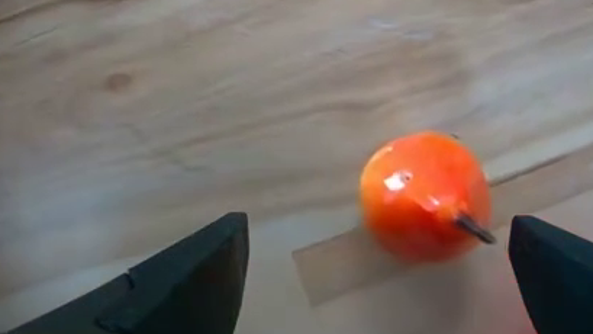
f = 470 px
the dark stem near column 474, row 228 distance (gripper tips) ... 2.2 centimeters
